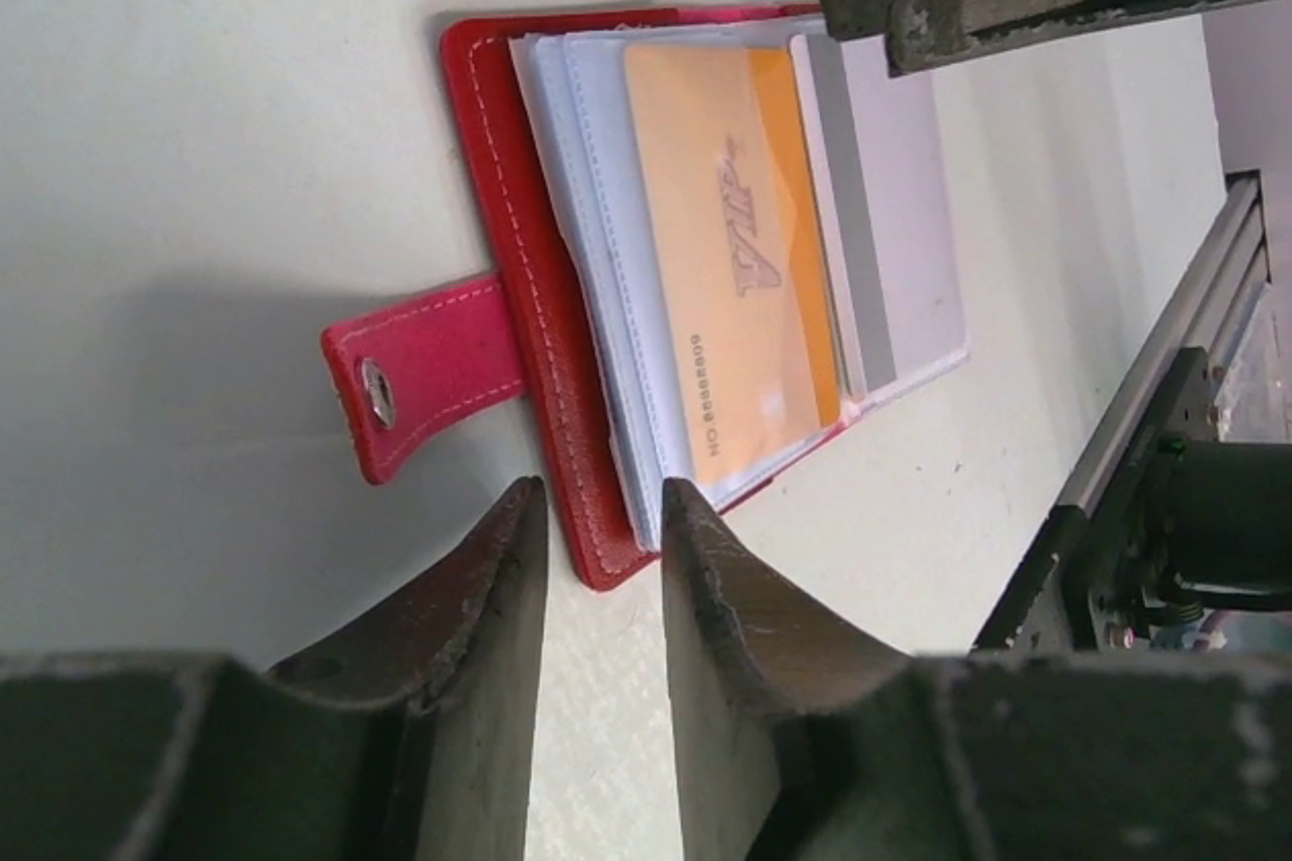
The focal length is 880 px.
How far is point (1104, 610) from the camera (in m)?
0.334
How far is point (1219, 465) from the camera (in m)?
0.364
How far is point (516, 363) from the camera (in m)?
0.153
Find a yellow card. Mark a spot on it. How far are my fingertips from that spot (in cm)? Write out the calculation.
Where the fingertips would meet: at (602, 499), depth ≈ 14.9 cm
Yellow card: at (712, 93), depth ≈ 17.9 cm
Forward = object depth − fingertip depth = 17.9 − 14.9 = 3.0 cm
Right of the fingertips ≈ 2.2 cm
Down from the fingertips ≈ -7.9 cm
Straight-line distance = √(forward² + right² + down²) = √(3.0² + 2.2² + (-7.9)²) = 8.7 cm
